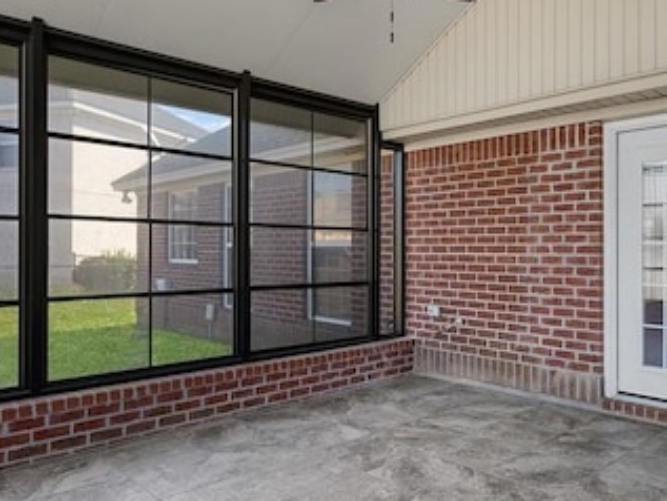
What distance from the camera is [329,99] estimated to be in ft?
17.7

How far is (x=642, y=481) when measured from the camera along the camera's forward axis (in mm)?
2904

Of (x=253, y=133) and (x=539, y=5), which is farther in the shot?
(x=253, y=133)

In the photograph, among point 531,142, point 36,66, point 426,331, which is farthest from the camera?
point 426,331

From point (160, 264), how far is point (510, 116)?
3161 mm

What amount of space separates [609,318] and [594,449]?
1.19 metres

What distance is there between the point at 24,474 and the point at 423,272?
3554mm

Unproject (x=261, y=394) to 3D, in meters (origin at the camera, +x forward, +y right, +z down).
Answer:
(4.65, -0.53, 1.14)

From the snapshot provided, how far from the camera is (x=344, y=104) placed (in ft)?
18.0

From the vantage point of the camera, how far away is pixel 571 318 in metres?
4.40

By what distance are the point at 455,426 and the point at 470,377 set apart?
49.2 inches

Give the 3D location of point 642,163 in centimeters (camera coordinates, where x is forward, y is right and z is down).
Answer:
(403, 235, -66)

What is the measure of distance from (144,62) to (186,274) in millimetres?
1827

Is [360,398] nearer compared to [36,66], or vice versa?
[36,66]

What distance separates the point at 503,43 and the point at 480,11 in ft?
1.36

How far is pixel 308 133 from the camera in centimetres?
549

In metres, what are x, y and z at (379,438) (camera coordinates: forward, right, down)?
(3.77, 0.33, 1.25)

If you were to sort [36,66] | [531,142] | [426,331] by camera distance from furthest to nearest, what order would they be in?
[426,331]
[531,142]
[36,66]

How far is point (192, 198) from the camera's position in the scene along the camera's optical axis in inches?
223

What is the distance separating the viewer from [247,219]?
479 cm

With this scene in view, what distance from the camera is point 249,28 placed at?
172 inches

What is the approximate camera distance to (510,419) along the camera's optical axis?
4.07 meters

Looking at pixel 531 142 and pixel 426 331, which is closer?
pixel 531 142
